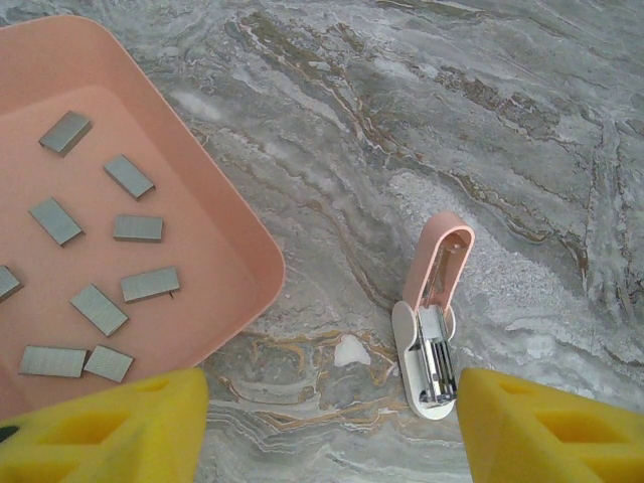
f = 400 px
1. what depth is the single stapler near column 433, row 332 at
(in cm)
22.0 centimeters
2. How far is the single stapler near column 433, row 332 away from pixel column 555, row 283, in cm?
12.4 centimeters
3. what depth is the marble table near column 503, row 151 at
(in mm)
313 millimeters
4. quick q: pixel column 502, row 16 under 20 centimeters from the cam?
no
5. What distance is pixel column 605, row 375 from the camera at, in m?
0.266 meters
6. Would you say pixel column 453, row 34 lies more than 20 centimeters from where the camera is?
yes
